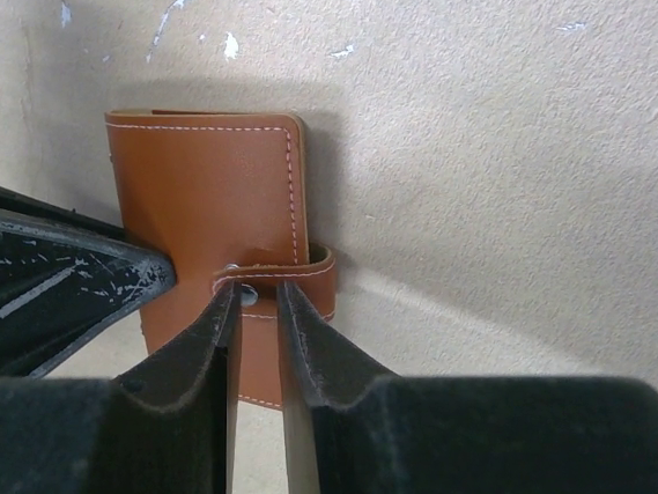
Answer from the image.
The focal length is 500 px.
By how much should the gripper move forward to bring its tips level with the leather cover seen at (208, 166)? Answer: 0.031m.
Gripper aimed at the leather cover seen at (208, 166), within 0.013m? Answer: No.
